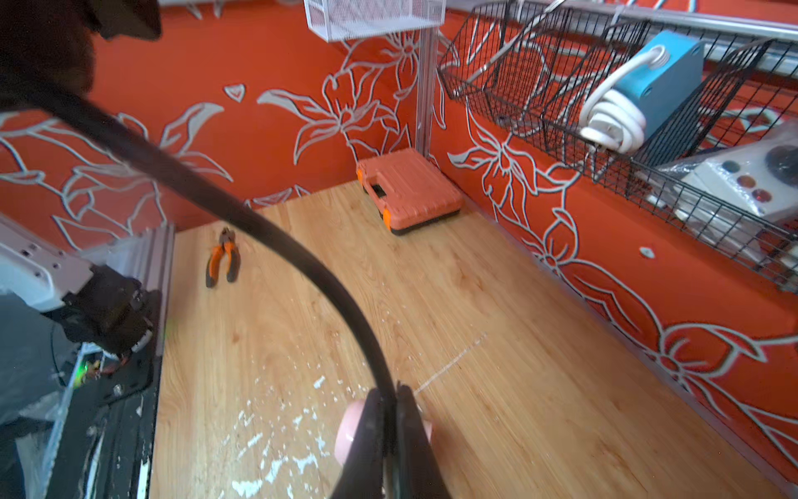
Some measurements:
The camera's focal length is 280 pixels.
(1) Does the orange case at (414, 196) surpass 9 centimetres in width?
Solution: Yes
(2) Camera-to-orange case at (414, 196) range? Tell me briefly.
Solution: Estimated at 67.0 centimetres.
